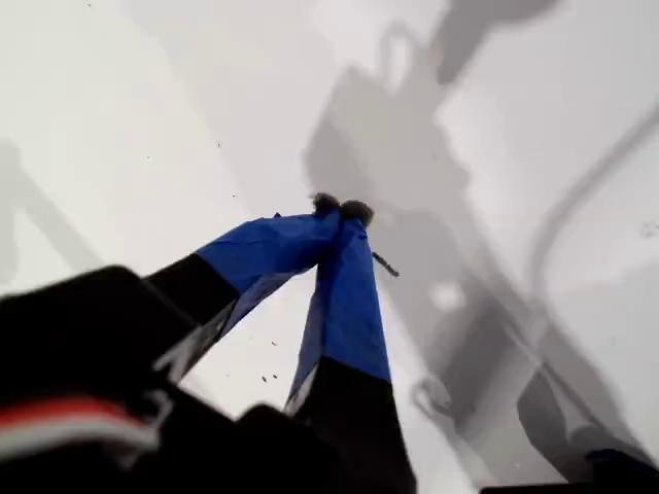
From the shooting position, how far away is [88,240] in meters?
0.332

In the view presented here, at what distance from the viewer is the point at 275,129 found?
0.231 metres

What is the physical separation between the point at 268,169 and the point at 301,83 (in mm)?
44

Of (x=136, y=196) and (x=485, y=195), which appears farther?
(x=136, y=196)

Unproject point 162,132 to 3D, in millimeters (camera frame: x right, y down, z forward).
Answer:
(-86, -61, 266)

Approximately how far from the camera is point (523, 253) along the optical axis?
195 millimetres

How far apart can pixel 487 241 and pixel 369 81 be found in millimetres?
79

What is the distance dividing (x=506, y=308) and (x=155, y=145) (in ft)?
0.637

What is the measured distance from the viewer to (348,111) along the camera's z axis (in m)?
0.211

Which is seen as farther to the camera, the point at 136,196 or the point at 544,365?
the point at 136,196

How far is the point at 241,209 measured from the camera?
10.10 inches

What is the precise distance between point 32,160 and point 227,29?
0.188 m

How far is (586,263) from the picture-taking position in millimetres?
186

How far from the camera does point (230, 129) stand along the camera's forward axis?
9.60 inches

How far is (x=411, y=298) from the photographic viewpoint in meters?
0.225

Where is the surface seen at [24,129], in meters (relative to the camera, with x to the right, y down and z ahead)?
(-0.194, -0.076, 0.327)

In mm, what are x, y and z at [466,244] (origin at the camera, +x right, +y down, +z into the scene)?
(57, -1, 205)

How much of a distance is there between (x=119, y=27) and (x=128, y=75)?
2.3 centimetres

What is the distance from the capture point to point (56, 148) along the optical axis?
31.7 centimetres

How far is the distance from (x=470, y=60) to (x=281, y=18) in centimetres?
8.1

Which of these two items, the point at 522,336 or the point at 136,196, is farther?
the point at 136,196
